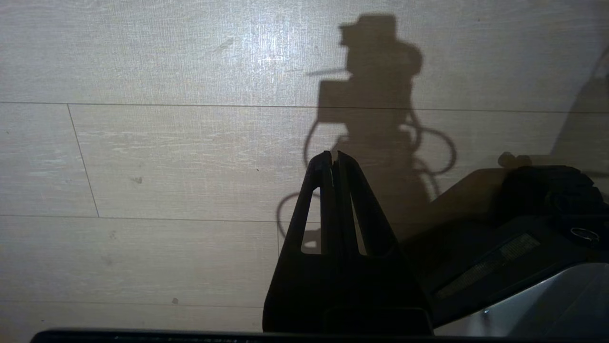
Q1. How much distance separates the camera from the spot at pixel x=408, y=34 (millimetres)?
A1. About 416mm

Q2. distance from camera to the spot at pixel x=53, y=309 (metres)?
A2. About 0.627m

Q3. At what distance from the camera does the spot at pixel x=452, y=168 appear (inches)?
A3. About 19.3in

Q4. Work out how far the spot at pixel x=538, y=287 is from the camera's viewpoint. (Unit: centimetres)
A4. About 27.1cm

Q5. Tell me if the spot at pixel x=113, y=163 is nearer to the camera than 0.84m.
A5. Yes

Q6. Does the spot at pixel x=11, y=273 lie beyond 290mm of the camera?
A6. Yes

